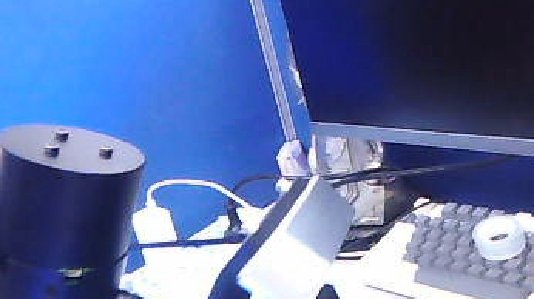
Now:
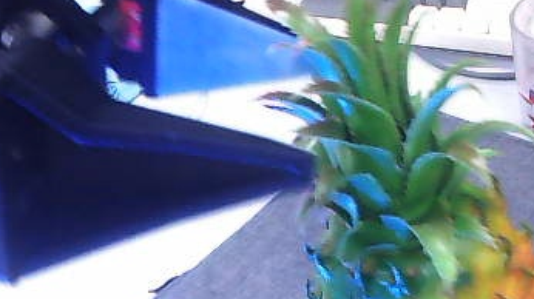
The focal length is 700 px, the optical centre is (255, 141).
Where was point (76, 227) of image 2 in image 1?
out of view
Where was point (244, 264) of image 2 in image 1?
out of view
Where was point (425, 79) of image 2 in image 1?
out of view
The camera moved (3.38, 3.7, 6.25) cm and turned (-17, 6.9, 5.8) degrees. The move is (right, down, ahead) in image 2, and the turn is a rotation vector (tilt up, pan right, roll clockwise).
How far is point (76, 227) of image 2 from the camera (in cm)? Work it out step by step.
In image 1: out of view, so can't triangulate
Depth ≈ 19.2 cm
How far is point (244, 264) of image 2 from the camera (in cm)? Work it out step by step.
In image 1: out of view, so can't triangulate
Depth ≈ 45.0 cm
